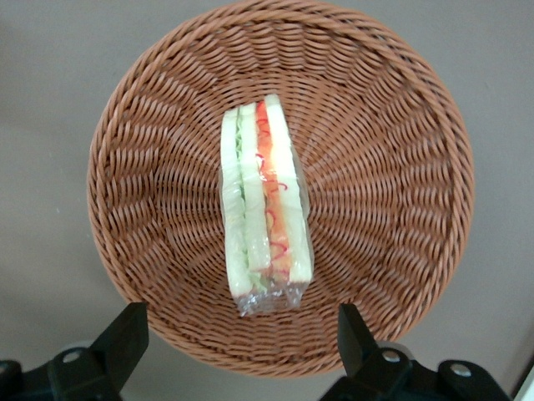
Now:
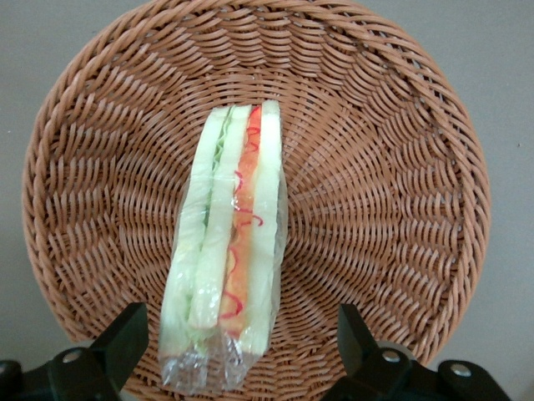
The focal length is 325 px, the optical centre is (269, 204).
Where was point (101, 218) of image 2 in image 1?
[150, 224]
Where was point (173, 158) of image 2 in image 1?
[199, 160]
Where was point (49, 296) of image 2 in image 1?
[125, 293]
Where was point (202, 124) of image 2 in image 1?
[218, 127]
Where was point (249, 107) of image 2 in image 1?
[253, 104]
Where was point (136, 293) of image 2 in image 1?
[191, 282]
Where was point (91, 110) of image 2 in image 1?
[129, 135]
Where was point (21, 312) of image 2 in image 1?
[98, 321]
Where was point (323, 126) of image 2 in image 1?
[317, 106]
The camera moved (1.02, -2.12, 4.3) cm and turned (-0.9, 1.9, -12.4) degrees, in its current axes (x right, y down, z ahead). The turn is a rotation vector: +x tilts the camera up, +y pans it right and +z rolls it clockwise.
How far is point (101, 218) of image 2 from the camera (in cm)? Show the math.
In image 1: (150, 224)
Lens distortion: small
Without the rotation = (150, 224) rotated by (0.9, -1.9, 12.4) degrees = (137, 192)
Shift in x = 137 - 101 = 36 px
Pixels from centre = 137 - 269 = -132 px
Depth = (focal length * move right - pixels from centre * move ahead) / shift = (325 * 1.02 - (-132) * 4.3) / 36 = (331.5 - (-567.6)) / 36 = 899.1 / 36 = 25.0 cm
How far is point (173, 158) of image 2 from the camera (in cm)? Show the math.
In image 1: (199, 160)
Lens distortion: small
Without the rotation = (199, 160) rotated by (0.9, -1.9, 12.4) degrees = (199, 139)
Shift in x = 199 - 173 = 26 px
Pixels from centre = 199 - 269 = -70 px
Depth = (focal length * move right - pixels from centre * move ahead) / shift = (325 * 1.02 - (-70) * 4.3) / 26 = (331.5 - (-301)) / 26 = 632.5 / 26 = 24.3 cm
